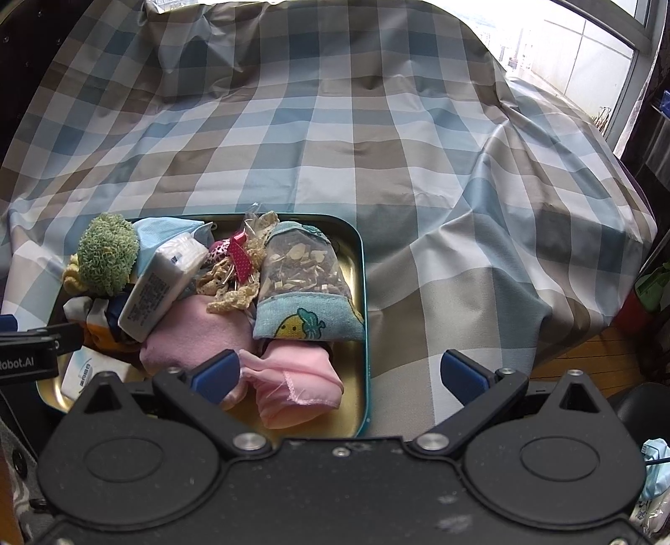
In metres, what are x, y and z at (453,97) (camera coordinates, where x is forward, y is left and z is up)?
(0.515, -0.212, 0.347)

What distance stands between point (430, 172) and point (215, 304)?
28.7cm

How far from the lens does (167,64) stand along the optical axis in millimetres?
479

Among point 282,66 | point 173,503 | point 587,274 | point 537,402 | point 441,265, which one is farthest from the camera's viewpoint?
point 282,66

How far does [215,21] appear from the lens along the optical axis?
1.598 ft

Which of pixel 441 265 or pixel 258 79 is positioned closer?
pixel 441 265

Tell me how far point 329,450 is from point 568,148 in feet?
2.026

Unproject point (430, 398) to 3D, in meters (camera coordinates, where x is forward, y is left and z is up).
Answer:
(0.184, -0.055, -0.078)

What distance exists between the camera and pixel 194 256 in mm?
199

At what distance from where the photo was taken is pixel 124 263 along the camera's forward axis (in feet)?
0.663

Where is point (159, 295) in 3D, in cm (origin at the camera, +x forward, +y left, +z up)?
(18.4, 12.4, -1.3)

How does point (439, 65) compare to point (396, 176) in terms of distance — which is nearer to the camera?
point (396, 176)

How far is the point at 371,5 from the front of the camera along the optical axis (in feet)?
1.592

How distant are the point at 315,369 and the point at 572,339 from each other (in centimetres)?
26.6

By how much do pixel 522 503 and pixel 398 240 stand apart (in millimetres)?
284

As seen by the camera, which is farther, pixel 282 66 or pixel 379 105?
pixel 282 66

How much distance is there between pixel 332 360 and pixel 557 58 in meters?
2.972

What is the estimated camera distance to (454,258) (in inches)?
9.68

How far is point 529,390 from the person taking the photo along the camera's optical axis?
0.080 m

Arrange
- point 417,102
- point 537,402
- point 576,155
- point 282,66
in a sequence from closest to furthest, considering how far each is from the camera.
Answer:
point 537,402
point 576,155
point 417,102
point 282,66

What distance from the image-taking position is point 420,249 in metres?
0.271

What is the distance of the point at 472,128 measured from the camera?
445mm

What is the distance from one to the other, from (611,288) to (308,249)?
422 mm
